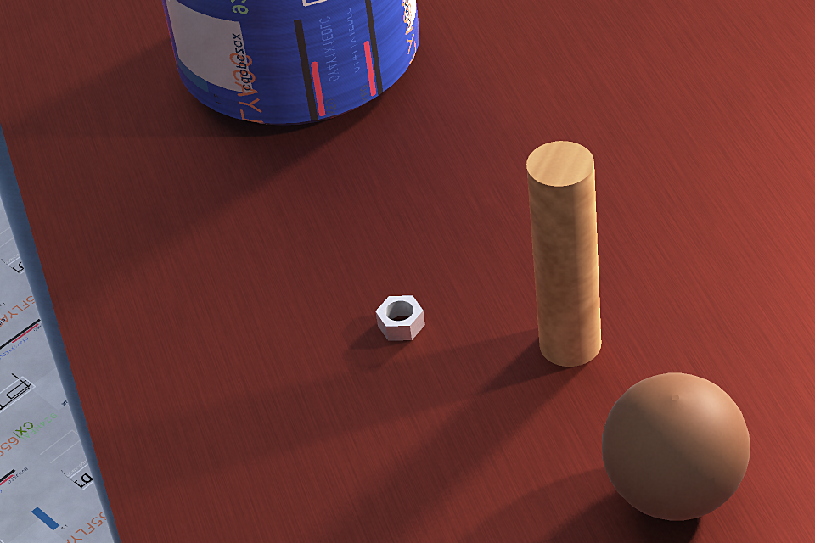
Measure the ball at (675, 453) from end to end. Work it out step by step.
Physical size ≈ 4.0 cm
Endpoints: (675, 372), (675, 519)
Apparent size = 519 - 372 = 147 px
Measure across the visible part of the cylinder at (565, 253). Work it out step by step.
Physical size ≈ 1.8 cm
Endpoints: (533, 255), (596, 252)
Apparent size = √((596 - 533)² + (255 - 252)²) = 63 px
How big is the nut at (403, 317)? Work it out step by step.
Physical size ≈ 1.4 cm
Endpoints: (377, 318), (424, 317)
Apparent size = √((424 - 377)² + (318 - 317)²) = 47 px
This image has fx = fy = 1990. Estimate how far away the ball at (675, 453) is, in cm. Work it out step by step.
Distance = focal length · physical size / apparent size = 1990 · 4.0 / 147 = 54.1 cm
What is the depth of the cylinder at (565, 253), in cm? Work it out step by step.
Distance = focal length · physical size / apparent size = 1990 · 1.8 / 63 = 56.9 cm
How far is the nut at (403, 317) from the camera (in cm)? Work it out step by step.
Distance = focal length · physical size / apparent size = 1990 · 1.4 / 47 = 59.3 cm
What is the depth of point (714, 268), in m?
0.62
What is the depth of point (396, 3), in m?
0.67
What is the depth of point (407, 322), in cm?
60.8
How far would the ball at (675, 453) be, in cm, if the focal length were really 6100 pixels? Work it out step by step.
Distance = focal length · physical size / apparent size = 6100 · 4.0 / 147 = 166.0 cm
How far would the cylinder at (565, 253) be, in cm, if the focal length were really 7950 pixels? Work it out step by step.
Distance = focal length · physical size / apparent size = 7950 · 1.8 / 63 = 227.1 cm
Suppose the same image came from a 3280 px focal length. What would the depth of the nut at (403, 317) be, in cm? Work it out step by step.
Distance = focal length · physical size / apparent size = 3280 · 1.4 / 47 = 97.7 cm
